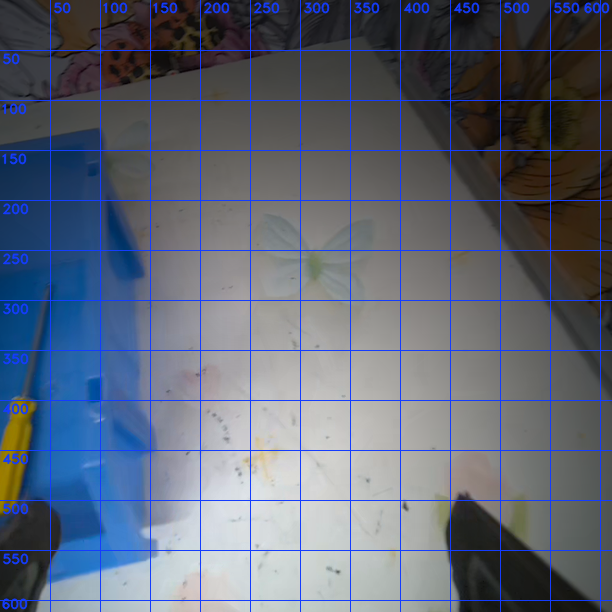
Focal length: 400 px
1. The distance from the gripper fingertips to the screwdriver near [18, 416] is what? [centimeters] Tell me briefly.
The fingertips are 24.0 centimeters from the screwdriver near [18, 416].
